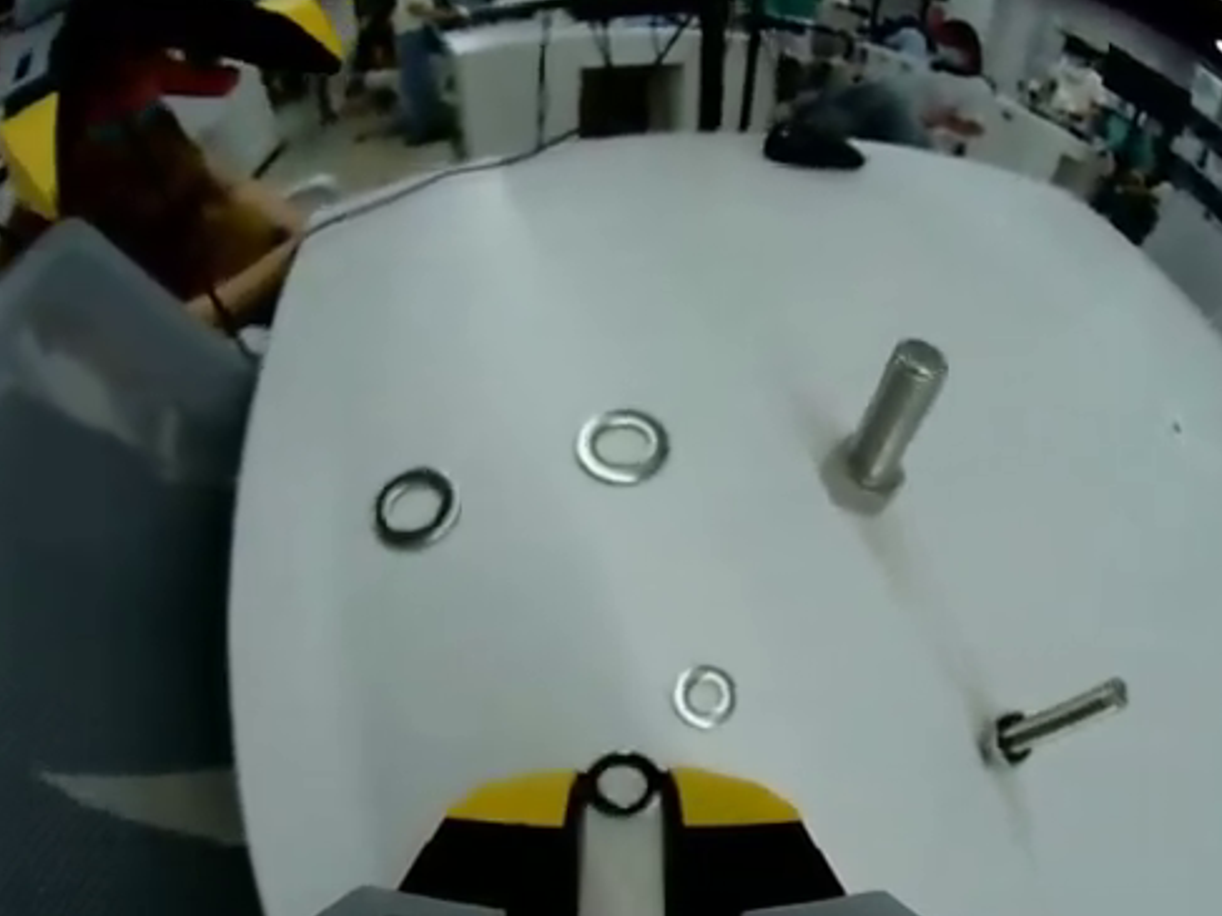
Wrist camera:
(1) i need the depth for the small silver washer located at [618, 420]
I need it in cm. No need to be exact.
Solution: 21 centimeters
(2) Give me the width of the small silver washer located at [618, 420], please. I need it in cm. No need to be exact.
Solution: 4 centimeters
